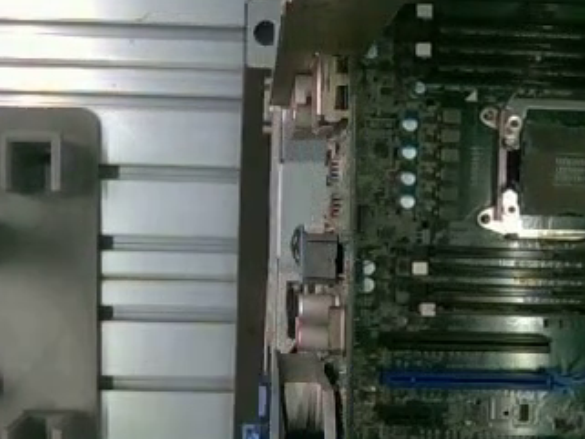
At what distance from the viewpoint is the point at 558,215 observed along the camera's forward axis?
0.396 meters

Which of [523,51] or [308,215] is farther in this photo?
[523,51]

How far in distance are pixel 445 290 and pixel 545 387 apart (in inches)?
3.03

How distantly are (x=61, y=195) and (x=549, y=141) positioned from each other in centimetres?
27.1

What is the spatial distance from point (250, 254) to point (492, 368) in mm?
147

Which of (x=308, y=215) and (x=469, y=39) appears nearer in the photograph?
(x=308, y=215)

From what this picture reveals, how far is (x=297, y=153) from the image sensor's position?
0.793 ft

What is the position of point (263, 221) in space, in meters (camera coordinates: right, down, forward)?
(-0.016, 0.001, 0.390)

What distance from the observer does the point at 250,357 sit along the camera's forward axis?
389mm

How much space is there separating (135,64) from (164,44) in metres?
0.020

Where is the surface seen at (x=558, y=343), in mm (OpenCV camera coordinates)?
(147, 69, 394)

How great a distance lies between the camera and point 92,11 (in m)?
0.407

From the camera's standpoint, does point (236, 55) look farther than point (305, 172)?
Yes

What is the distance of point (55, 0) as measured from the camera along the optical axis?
0.406 metres

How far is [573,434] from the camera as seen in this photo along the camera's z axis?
39.3cm

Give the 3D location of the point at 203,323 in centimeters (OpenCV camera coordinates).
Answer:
(-5.1, 5.9, 40.6)

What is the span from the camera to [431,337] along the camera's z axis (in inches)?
15.36

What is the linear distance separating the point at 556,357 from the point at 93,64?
305mm

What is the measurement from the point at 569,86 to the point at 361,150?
11.9 centimetres

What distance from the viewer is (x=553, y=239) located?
39.5 cm

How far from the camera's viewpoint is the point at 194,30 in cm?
41.0
